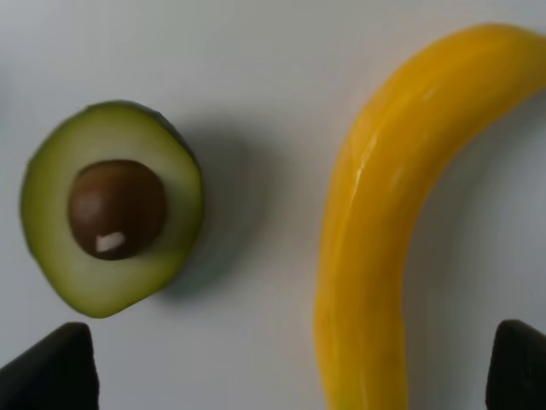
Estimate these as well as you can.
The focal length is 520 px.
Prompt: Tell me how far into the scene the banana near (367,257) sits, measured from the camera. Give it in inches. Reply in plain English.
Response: The camera is 8.1 inches from the banana near (367,257).

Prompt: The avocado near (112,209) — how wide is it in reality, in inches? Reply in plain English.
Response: About 3.0 inches, judging by the image.

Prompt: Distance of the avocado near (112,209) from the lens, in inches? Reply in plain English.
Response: 7.3 inches.

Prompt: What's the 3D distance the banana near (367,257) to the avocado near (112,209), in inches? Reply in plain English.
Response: I'd say 3.9 inches.

